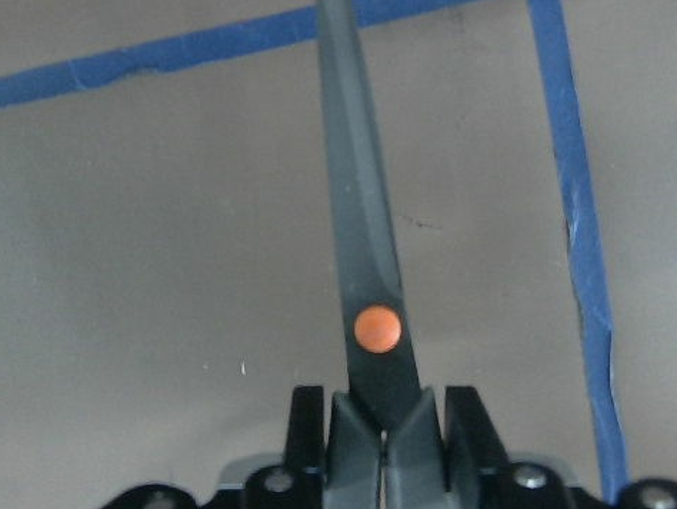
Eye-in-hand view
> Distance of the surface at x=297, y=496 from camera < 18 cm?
yep
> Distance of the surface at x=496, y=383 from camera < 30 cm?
yep
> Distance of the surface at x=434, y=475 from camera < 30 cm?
yep
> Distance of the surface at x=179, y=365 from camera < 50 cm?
yep
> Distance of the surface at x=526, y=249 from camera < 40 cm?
yep
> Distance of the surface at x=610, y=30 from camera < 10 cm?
nope
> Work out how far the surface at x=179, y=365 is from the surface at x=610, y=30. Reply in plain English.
They're about 18.2 cm apart.
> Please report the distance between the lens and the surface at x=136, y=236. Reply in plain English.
Roughly 22.4 cm.
